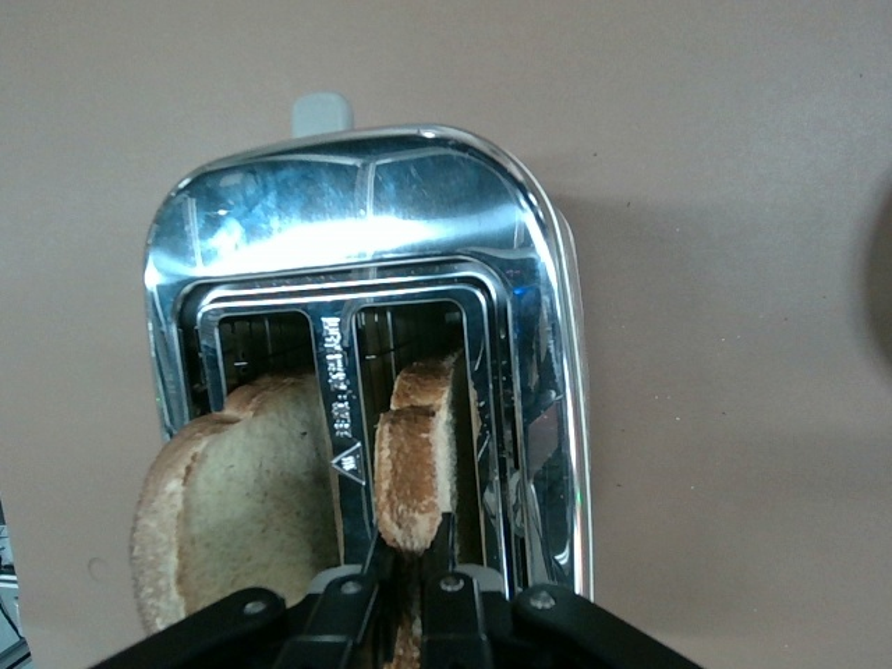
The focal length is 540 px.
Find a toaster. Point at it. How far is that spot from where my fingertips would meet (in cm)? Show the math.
Where the fingertips would meet: at (416, 544), depth: about 16.4 cm
Toaster: at (349, 257), depth: about 16.8 cm
Ahead = object depth - fingertip depth = 16.8 - 16.4 = 0.4 cm
Right of the fingertips: about -2.1 cm
Down from the fingertips: about -8.8 cm
Distance = sqrt(ahead^2 + right^2 + down^2) = sqrt(0.4^2 + (-2.1)^2 + (-8.8)^2) = 9.1 cm
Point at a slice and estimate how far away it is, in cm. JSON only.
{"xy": [233, 509], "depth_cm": 16.9}
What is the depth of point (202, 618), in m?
0.106
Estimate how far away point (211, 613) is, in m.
0.107
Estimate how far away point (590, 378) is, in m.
0.338
